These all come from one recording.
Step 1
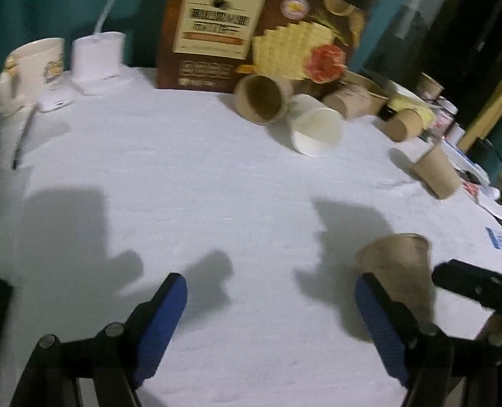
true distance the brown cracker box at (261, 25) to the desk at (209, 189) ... 27 cm.
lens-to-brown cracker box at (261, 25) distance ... 32 cm.
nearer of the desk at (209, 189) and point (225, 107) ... The desk at (209, 189).
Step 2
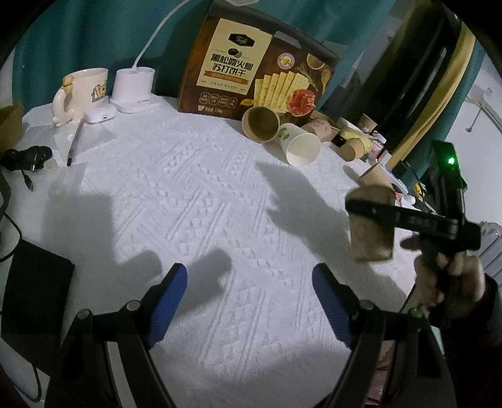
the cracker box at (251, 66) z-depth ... 30 cm.
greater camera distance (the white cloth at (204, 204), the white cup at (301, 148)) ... The white cup.
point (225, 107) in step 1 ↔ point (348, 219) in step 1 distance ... 24 cm.
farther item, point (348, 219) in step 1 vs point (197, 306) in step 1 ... Point (348, 219) in step 1.
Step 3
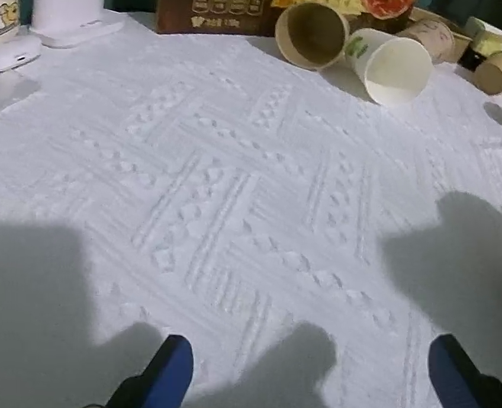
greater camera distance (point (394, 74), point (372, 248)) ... Point (394, 74).
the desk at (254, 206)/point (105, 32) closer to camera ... The desk at (254, 206).
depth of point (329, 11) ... 32 cm.
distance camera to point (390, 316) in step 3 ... 16 cm.
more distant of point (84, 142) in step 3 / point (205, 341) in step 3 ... Point (84, 142) in step 3.
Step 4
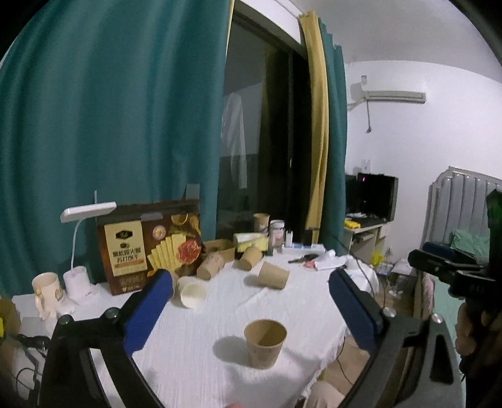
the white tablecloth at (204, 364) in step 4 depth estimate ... 27 cm.
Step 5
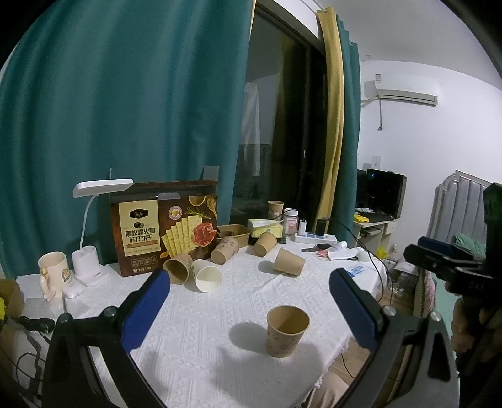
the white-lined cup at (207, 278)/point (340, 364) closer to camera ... The white-lined cup at (207, 278).
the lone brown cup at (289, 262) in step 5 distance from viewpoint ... 54 cm.
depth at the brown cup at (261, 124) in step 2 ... 36 cm.
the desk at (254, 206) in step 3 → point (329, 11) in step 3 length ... 24 cm.
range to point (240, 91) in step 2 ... 35 cm.
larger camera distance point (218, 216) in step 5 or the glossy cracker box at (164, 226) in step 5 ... Point (218, 216) in step 5.
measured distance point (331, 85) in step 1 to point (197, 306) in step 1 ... 44 cm.
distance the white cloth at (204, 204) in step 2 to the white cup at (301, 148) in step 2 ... 22 cm.
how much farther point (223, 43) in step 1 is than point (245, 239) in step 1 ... 11 cm.
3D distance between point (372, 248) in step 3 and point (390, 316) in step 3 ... 4 cm.
